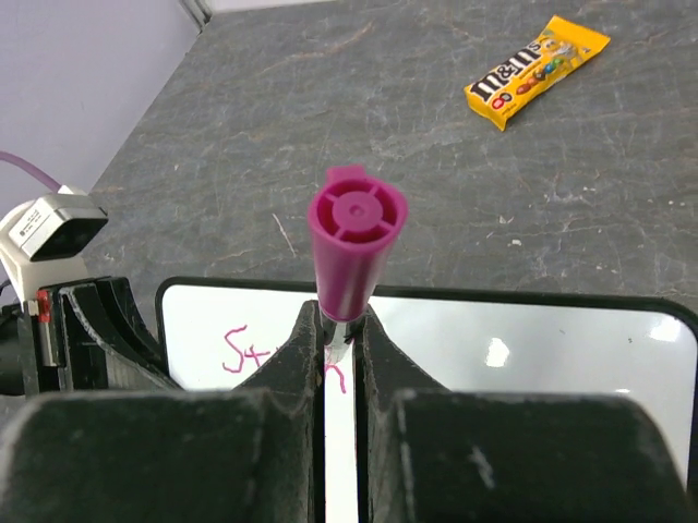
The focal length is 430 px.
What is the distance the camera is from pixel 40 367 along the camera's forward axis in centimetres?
26.4

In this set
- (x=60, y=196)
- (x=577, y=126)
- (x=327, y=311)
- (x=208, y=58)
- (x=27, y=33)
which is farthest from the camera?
(x=208, y=58)

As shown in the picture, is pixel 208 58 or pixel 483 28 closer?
pixel 483 28

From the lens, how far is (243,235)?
18.75 inches

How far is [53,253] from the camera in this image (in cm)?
27.7

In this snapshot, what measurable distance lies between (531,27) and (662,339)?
421 millimetres

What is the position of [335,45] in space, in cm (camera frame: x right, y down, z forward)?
(-1.6, -29.8, 58.2)

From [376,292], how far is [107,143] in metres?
0.671

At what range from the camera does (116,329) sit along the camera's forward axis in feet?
0.985

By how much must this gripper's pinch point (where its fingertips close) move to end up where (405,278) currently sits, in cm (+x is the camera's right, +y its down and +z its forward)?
(5.4, -0.4, 23.2)

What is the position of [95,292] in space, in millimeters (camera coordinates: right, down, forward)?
(-168, 20, 282)

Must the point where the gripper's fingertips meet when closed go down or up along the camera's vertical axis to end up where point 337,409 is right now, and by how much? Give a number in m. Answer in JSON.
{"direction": "down", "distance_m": 0.065}

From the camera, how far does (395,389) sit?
3.21 inches

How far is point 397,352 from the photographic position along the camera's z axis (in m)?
0.104

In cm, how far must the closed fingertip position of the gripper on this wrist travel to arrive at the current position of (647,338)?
13.0

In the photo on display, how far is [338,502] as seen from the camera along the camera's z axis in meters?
0.248

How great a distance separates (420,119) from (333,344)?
1.276 ft

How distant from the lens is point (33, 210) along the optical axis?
10.33 inches

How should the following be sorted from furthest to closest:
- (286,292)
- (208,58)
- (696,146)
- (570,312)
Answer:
(208,58)
(696,146)
(286,292)
(570,312)

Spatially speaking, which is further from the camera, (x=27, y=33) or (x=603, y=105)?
(x=27, y=33)

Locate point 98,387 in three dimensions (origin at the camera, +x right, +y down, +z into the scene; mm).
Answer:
(-166, 84, 282)

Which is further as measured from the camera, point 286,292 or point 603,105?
point 603,105

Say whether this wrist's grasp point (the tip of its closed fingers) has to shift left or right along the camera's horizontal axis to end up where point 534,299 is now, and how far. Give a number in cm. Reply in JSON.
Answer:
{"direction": "right", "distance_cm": 8.6}

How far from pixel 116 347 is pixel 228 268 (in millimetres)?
192

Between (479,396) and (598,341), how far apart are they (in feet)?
0.587

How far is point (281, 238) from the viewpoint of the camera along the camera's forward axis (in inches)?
17.89

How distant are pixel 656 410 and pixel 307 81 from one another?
52.6 centimetres
